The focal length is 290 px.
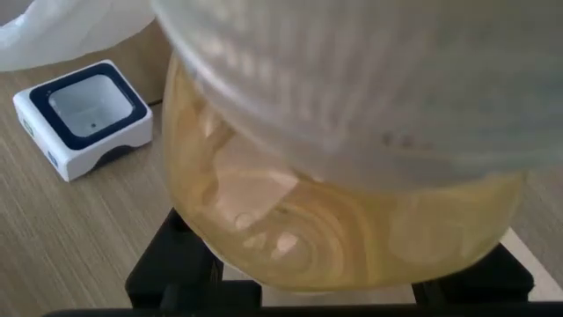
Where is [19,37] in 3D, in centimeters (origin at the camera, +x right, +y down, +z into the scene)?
(-25.9, -11.9, 28.4)

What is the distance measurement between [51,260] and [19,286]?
0.030 m

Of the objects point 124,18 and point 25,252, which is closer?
point 25,252

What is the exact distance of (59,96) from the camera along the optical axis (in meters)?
0.307

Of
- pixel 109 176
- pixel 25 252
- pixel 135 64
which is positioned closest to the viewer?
pixel 25 252

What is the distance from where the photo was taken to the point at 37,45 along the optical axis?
30.2 cm

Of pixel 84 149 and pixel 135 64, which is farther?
pixel 135 64

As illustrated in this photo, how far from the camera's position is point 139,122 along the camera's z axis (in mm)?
327

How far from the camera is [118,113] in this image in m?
0.323

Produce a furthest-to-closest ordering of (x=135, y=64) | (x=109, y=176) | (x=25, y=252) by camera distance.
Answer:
(x=135, y=64), (x=109, y=176), (x=25, y=252)

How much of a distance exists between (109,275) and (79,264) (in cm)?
3.1

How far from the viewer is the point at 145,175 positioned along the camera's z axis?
1.217 ft

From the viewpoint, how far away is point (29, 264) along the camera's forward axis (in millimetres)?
283

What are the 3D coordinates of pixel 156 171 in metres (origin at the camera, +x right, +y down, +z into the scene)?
(-0.164, 0.018, 0.379)

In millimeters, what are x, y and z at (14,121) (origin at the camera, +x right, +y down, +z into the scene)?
(-308, -42, 331)

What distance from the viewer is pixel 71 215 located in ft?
1.036

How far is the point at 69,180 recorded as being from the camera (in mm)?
318

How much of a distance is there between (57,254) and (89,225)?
1.48 inches

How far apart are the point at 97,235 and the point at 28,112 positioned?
147 millimetres

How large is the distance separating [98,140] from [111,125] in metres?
0.022

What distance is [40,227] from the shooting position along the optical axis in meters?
0.299

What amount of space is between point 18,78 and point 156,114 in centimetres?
16.3
